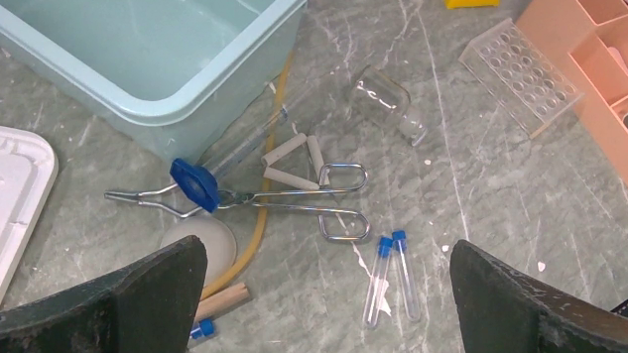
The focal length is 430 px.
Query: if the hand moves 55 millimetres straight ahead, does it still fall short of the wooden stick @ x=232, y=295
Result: yes
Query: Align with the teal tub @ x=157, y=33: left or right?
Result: left
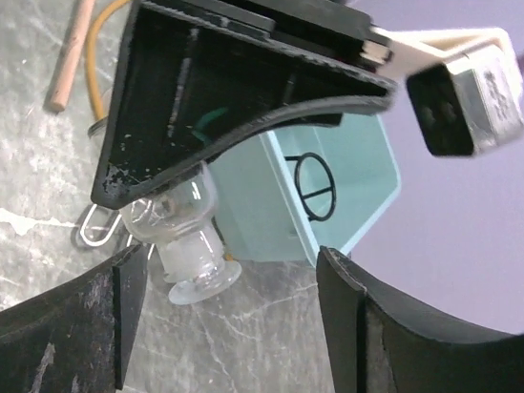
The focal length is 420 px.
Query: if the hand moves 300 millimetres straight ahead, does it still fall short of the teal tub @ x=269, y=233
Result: no
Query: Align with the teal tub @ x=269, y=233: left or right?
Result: right
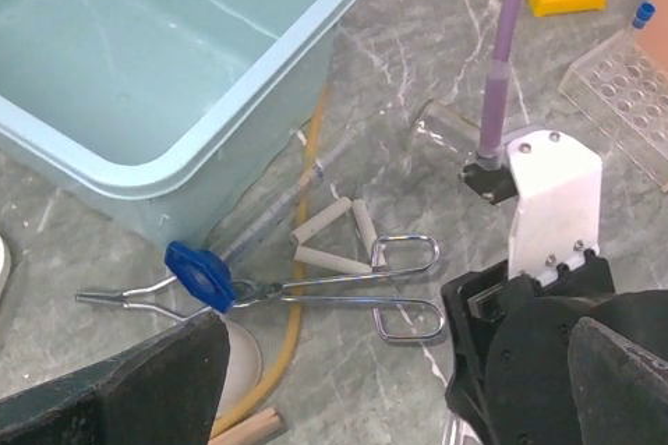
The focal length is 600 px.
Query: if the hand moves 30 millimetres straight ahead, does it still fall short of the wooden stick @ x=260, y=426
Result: yes
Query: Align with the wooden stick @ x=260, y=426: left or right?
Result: left
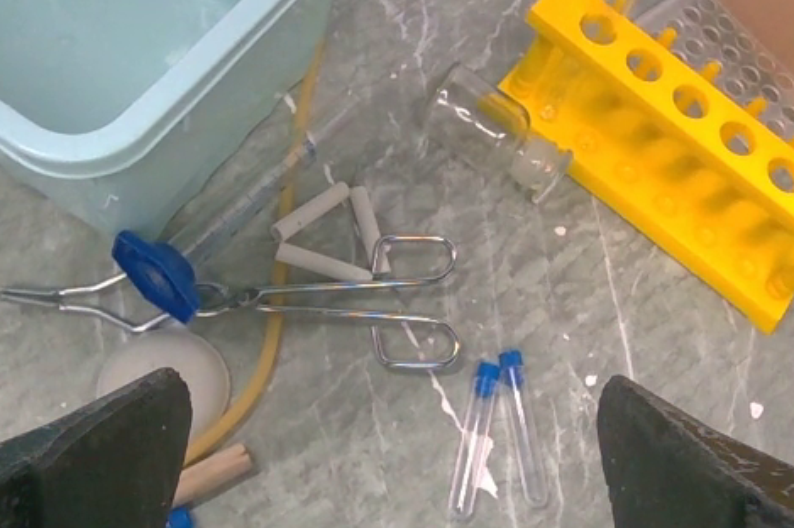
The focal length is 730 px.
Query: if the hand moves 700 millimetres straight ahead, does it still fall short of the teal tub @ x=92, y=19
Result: no
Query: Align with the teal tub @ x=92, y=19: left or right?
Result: left
